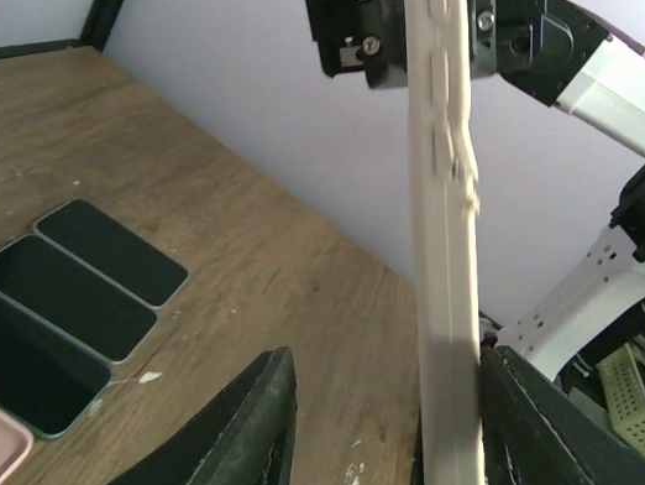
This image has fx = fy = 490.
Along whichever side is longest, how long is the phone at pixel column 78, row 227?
147 millimeters

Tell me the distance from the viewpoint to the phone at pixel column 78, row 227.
498 millimeters

